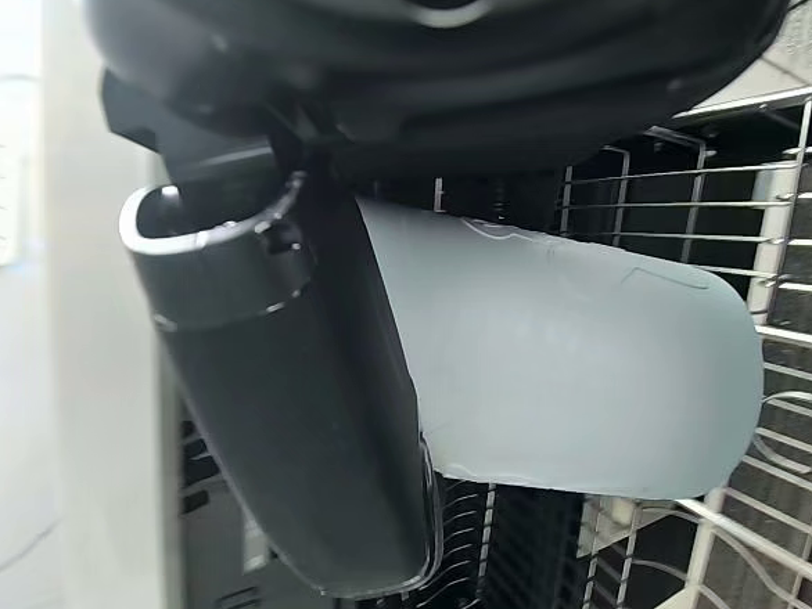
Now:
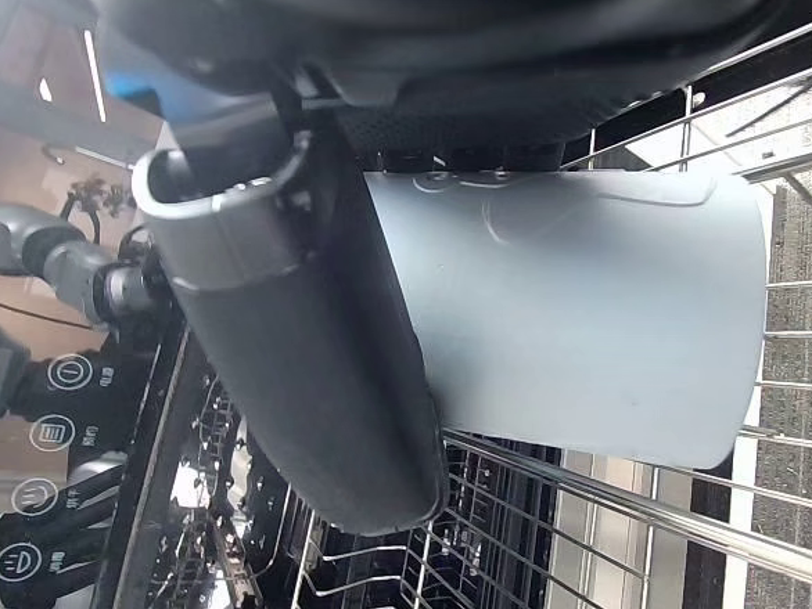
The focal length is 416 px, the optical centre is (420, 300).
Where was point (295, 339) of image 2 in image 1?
moved
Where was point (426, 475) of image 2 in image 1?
on the gripper
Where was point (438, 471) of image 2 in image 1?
on the gripper
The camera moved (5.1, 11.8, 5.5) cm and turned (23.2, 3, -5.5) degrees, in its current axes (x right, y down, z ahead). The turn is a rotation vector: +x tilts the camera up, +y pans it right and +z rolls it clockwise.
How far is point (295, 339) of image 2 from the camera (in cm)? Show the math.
In image 1: it moved, so can't triangulate
Depth by eye: about 5.9 cm
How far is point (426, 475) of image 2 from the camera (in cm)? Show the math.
In image 1: it moves with the camera, so can't triangulate
Depth by eye: about 9.5 cm
